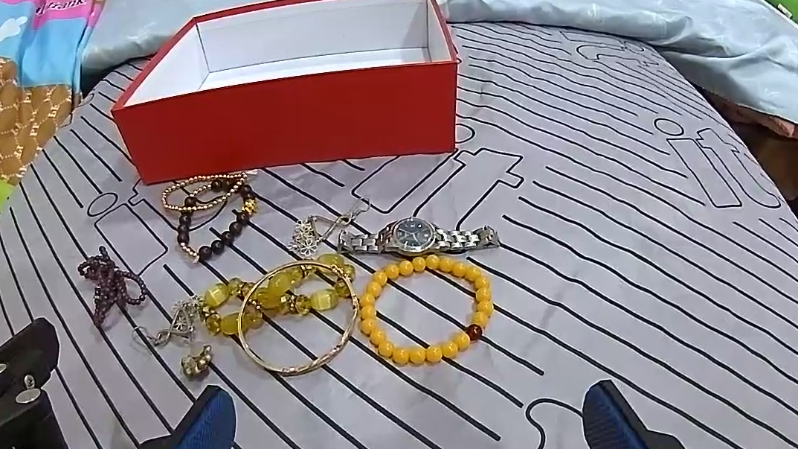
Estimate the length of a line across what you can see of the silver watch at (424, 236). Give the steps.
True size ≈ 8.7 cm
Endpoints: (339, 236), (497, 236)
Size in pixels = 497 − 339 = 158 px
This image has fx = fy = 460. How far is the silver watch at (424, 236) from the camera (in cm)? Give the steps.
Distance from the camera = focal length × true size ÷ size in pixels = 460 × 8.7 ÷ 158 = 25.3 cm
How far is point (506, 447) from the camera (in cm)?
17.9
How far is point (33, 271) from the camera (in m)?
0.246
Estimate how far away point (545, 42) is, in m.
0.420
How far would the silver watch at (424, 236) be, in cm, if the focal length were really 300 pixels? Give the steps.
Distance from the camera = focal length × true size ÷ size in pixels = 300 × 8.7 ÷ 158 = 16.5 cm
